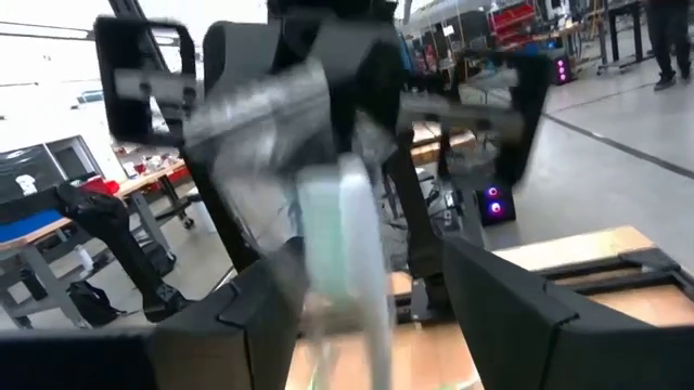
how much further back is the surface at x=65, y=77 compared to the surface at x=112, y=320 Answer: approximately 114 cm
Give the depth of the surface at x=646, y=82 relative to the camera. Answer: approximately 428 cm
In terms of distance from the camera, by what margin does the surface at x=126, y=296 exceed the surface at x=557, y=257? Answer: approximately 281 cm
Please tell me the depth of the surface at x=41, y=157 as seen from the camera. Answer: approximately 418 cm
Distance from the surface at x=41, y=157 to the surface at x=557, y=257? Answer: approximately 539 cm
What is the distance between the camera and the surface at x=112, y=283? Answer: approximately 389 cm
